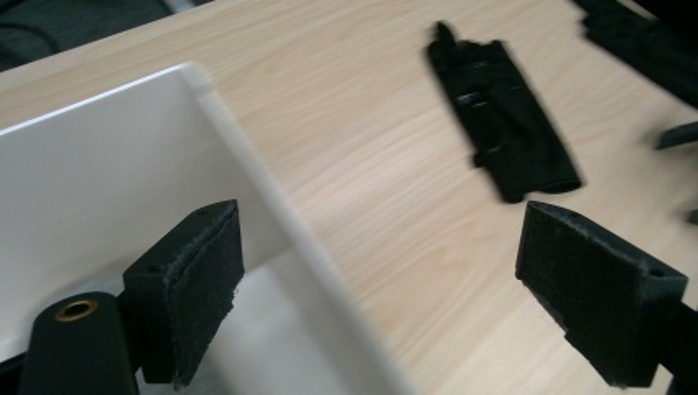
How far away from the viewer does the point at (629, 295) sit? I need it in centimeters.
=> Looks like 6.4cm.
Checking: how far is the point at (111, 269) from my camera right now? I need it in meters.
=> I'd say 0.233m.
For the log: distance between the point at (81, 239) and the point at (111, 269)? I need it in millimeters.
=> approx 45mm
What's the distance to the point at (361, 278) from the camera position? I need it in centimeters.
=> Approximately 27.0cm.
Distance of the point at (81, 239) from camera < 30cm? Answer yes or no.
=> Yes
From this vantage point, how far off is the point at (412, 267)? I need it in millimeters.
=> Roughly 278mm.
